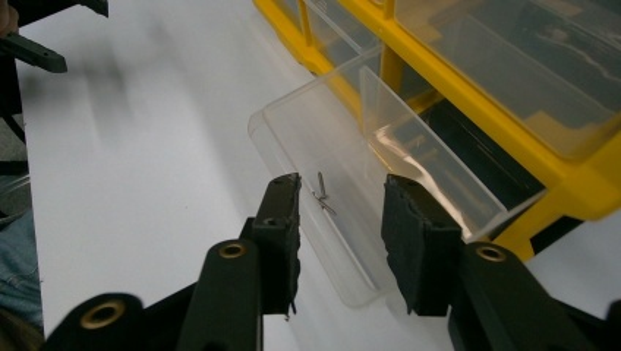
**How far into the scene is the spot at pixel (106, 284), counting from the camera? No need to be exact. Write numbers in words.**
ten inches

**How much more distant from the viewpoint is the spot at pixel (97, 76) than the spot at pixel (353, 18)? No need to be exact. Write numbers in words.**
seven inches

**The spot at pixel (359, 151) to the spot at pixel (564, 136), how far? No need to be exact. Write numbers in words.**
six inches

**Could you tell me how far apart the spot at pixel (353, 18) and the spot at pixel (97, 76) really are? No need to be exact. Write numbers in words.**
fourteen inches

